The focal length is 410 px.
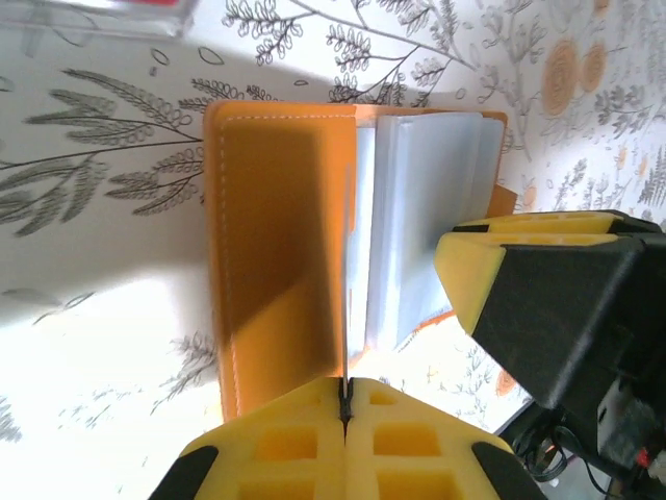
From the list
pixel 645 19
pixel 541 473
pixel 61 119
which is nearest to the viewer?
pixel 61 119

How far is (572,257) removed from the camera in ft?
0.394

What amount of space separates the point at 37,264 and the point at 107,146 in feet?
0.109

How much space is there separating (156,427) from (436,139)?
139 mm

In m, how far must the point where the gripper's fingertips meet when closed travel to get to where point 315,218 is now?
0.053

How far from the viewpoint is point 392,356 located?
200 millimetres

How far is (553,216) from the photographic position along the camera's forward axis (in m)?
0.171

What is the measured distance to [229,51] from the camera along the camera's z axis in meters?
0.111

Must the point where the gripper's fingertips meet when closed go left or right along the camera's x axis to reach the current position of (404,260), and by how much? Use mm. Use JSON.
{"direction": "right", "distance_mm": 25}

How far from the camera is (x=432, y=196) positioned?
6.28 inches

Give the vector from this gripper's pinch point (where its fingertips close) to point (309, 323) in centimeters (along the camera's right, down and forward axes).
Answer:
(-1.0, -1.1, 3.6)

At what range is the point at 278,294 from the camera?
0.383 feet

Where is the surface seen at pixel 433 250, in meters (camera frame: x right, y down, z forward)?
(0.041, 0.000, 0.173)

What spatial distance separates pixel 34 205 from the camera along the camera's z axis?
0.308 ft

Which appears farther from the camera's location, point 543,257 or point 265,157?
point 543,257

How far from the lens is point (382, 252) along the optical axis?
0.154 m

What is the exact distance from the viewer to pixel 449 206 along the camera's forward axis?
17.1 centimetres

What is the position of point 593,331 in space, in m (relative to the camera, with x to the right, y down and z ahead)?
(0.078, 0.024, 0.121)

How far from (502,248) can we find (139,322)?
11.5 cm

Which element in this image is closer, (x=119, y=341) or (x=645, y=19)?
(x=119, y=341)

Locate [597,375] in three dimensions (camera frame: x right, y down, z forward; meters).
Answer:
(0.082, 0.039, 0.126)

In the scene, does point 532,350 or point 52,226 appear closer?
point 52,226

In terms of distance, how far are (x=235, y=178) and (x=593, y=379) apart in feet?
0.408

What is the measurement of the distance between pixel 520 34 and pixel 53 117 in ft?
0.637

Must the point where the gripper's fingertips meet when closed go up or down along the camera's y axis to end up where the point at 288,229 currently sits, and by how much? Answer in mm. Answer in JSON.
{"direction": "up", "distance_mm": 40}

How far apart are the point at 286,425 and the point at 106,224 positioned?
0.237 feet

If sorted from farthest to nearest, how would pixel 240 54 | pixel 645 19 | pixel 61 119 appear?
pixel 645 19 > pixel 240 54 > pixel 61 119
